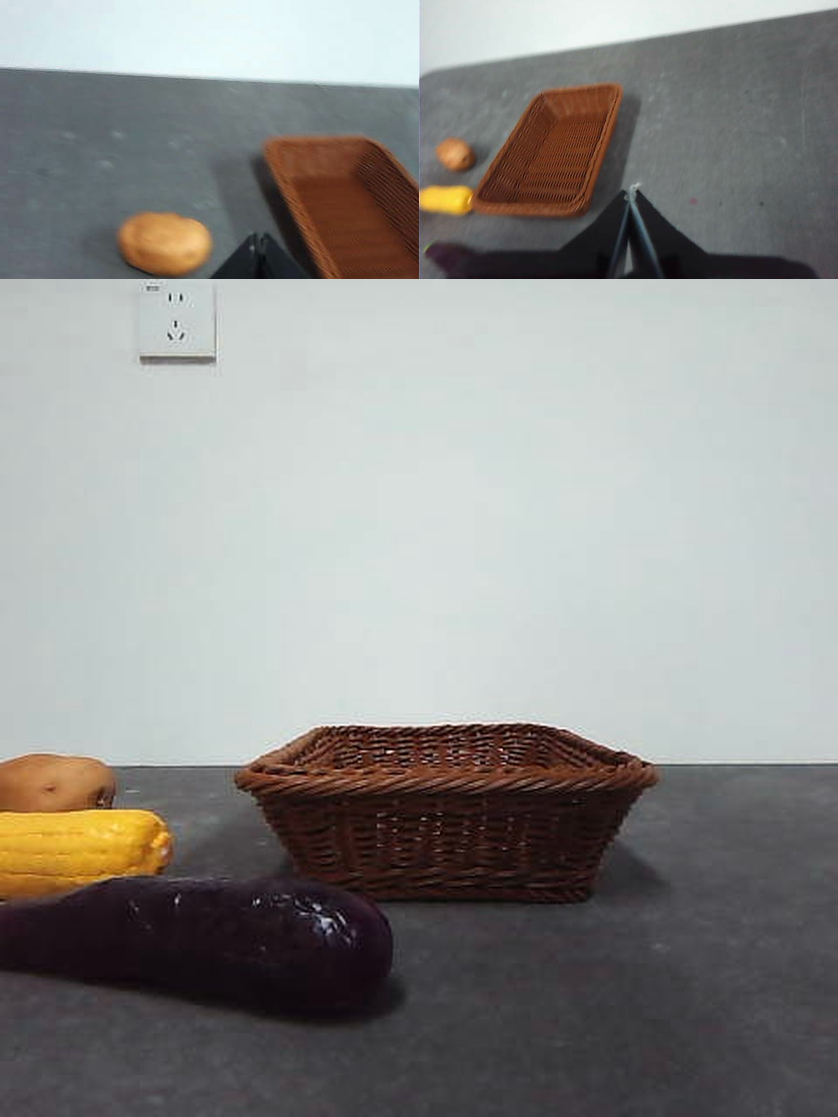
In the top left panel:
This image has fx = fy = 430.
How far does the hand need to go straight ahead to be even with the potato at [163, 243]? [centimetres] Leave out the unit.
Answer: 25.1
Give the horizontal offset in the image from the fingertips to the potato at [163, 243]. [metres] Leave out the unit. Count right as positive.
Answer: -0.092
